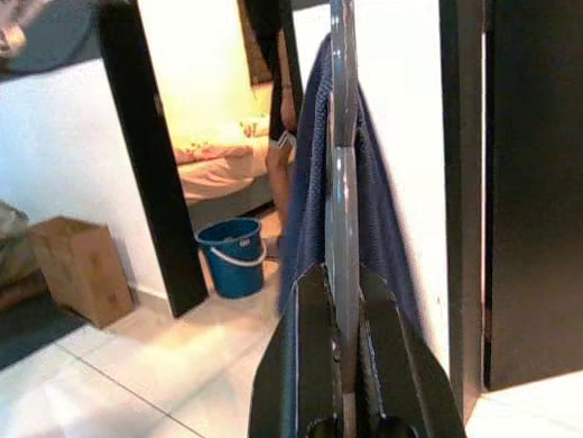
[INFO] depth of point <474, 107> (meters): 0.855
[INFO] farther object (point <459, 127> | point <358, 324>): point <459, 127>
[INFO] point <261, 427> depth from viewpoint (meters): 0.064
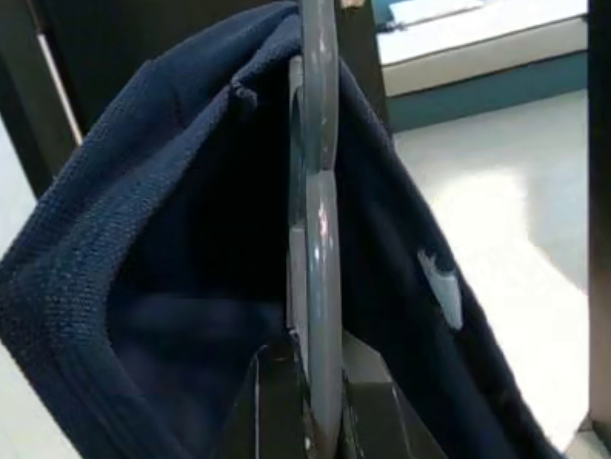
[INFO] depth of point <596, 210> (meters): 0.939
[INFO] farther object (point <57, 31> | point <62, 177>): point <57, 31>
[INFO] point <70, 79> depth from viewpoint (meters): 0.884
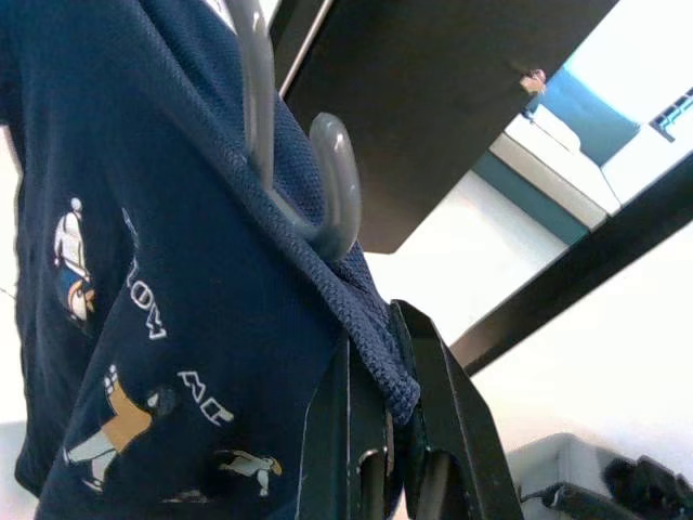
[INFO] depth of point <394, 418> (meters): 0.072
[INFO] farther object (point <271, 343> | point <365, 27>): point <365, 27>
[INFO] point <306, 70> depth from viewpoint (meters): 0.939
